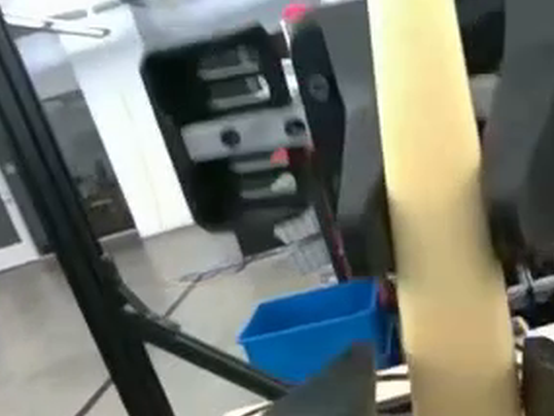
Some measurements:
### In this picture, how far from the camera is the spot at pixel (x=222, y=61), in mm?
179

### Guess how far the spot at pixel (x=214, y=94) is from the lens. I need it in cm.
18.4

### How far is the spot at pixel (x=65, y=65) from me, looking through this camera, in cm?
527.4

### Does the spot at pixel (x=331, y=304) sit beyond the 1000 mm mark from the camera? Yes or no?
yes

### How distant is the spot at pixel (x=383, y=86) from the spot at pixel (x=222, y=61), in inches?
3.1

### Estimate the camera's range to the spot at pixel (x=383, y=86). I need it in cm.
11.1

